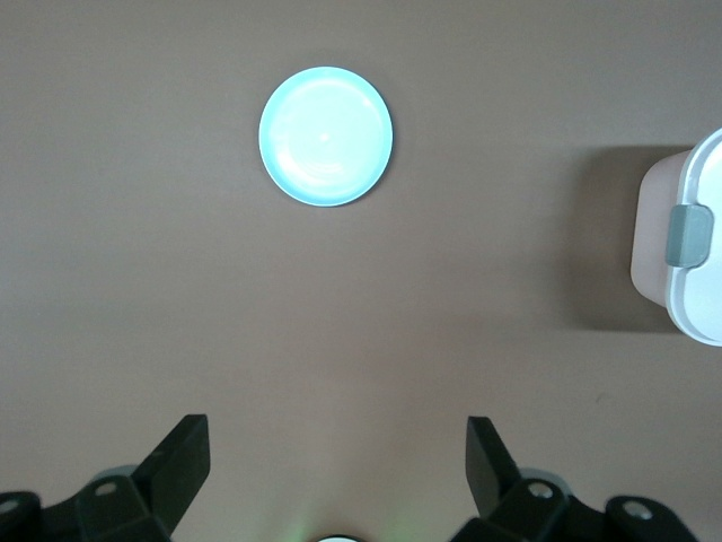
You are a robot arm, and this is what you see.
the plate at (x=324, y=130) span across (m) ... 0.185
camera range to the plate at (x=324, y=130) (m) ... 0.609
